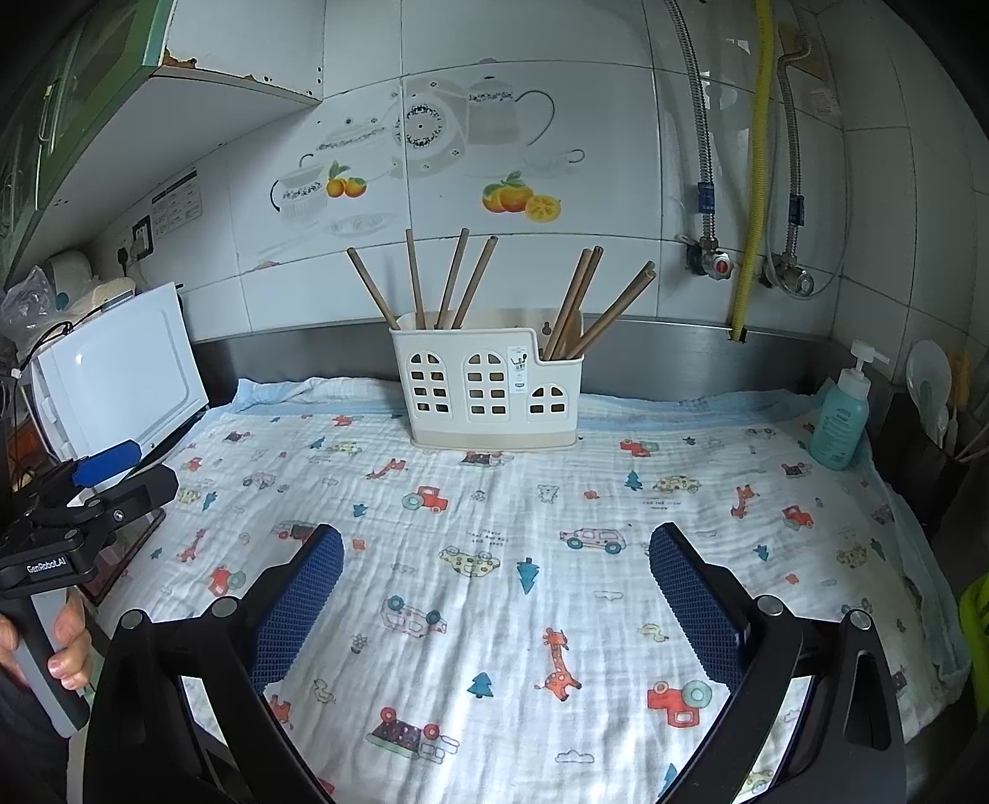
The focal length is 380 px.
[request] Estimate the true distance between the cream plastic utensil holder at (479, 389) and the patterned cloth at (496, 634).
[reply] 24 centimetres
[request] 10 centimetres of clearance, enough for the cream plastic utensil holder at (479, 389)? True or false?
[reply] false
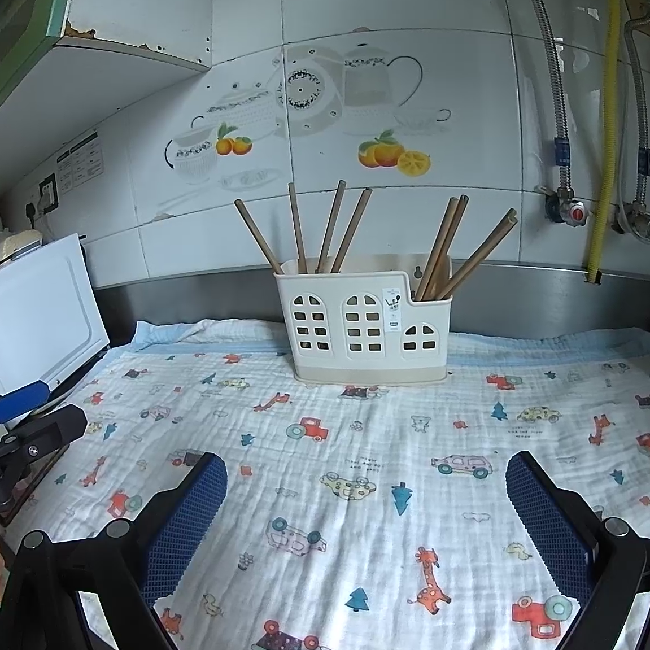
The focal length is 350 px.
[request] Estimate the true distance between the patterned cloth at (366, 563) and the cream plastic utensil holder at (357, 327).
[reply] 25 centimetres
